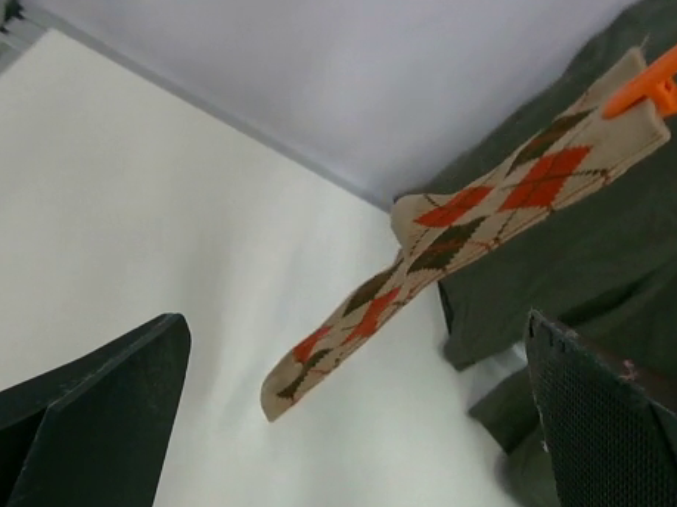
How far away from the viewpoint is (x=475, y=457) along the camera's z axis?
557 mm

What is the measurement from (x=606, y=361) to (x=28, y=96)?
1.844ft

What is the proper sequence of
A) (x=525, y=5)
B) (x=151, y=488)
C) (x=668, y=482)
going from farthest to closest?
(x=525, y=5) → (x=151, y=488) → (x=668, y=482)

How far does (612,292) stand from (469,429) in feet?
0.649

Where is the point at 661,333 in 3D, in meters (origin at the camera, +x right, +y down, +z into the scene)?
(0.266, 0.066, 0.468)

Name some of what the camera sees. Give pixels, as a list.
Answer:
- diamond-pattern sock (457, 245)

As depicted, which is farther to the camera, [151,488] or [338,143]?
[338,143]

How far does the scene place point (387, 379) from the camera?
21.85 inches

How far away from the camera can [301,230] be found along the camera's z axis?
60.5 centimetres

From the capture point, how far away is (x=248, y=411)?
0.467 metres

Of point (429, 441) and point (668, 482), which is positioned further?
point (429, 441)

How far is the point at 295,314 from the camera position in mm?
543

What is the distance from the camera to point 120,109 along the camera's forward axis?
57.2cm

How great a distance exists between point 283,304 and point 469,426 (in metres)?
0.224

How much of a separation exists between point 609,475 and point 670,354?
43.4 cm

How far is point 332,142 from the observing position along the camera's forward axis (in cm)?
66.8

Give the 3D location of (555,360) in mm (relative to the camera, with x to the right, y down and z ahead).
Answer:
(48, 24, 126)

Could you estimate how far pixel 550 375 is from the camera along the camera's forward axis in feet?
0.420
